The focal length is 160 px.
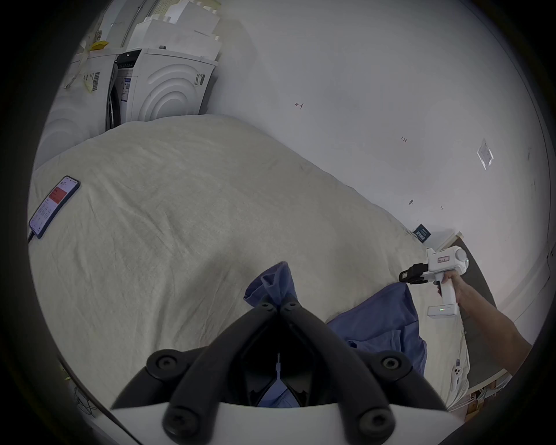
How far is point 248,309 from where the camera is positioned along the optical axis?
0.719ft

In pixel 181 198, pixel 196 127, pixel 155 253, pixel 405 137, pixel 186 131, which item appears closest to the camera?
pixel 155 253

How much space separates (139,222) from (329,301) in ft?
1.25

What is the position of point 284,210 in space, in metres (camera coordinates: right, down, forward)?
(0.016, -0.031, 0.421)

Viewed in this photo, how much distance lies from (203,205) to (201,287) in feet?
0.56

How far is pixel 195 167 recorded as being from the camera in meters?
0.38

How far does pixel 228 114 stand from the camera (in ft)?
3.10

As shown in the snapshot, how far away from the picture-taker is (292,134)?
92.6 cm

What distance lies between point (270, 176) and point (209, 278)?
1.264 ft

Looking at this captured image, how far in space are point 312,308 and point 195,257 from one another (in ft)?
0.71

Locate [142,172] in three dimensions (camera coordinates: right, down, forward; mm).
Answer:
(-314, -116, 283)

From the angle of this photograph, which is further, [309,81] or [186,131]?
[309,81]

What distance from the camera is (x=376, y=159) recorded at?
850mm

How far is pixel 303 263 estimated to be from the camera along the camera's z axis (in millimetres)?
328

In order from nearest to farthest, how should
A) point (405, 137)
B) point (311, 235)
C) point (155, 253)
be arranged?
1. point (155, 253)
2. point (311, 235)
3. point (405, 137)

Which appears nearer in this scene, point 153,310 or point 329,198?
point 153,310

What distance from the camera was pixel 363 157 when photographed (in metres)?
0.87

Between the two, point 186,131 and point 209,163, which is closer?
point 209,163

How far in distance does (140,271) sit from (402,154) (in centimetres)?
123.9

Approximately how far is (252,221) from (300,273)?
0.477ft

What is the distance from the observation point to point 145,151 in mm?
328

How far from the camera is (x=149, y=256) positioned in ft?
0.64

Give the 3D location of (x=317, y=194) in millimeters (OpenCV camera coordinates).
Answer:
(147, -105, 596)
